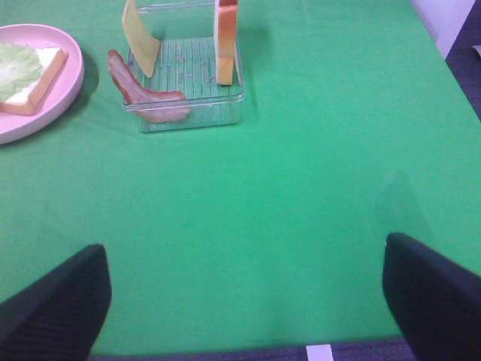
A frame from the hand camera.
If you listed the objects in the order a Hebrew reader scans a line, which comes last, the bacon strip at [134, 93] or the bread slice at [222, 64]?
the bacon strip

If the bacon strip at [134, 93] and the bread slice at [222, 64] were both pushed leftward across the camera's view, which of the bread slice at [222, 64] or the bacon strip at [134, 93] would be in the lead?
the bacon strip

